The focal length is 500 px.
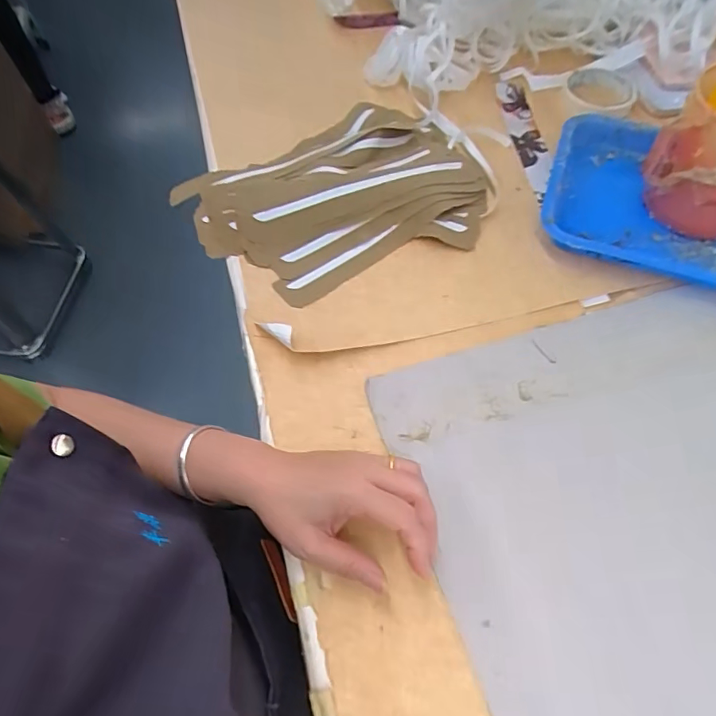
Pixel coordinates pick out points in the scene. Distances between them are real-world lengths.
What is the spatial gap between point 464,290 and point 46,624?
1.327 feet

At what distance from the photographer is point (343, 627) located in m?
0.337

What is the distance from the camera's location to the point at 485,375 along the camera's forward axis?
0.437 m

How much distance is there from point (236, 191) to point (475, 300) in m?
0.270

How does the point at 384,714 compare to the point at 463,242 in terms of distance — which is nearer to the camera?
the point at 384,714

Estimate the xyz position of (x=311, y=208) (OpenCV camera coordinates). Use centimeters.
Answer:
(-4.7, -15.0, 50.2)

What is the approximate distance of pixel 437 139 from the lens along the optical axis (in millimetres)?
584

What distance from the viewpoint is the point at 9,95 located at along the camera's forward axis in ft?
3.912

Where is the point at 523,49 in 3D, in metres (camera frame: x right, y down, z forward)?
(0.225, -0.419, 0.678)

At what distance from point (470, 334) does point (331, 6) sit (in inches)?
20.54

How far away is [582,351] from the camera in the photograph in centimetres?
45.3

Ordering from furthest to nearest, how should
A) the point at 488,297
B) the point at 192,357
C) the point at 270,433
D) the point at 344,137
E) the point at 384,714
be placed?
1. the point at 192,357
2. the point at 344,137
3. the point at 488,297
4. the point at 270,433
5. the point at 384,714

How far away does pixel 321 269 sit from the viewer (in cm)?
49.7

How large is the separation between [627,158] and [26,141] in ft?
4.198

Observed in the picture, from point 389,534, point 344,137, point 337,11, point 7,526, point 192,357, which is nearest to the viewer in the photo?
point 7,526

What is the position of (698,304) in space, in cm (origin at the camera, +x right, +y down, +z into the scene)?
(32.6, -5.1, 47.7)

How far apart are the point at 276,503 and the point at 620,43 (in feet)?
2.321

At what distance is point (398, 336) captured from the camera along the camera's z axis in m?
0.455

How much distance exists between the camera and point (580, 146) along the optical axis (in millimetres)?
577

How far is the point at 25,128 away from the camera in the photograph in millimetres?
1211

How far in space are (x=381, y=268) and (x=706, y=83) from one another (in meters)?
0.330

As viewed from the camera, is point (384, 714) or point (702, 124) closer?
point (384, 714)

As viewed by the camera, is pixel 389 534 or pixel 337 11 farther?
pixel 337 11
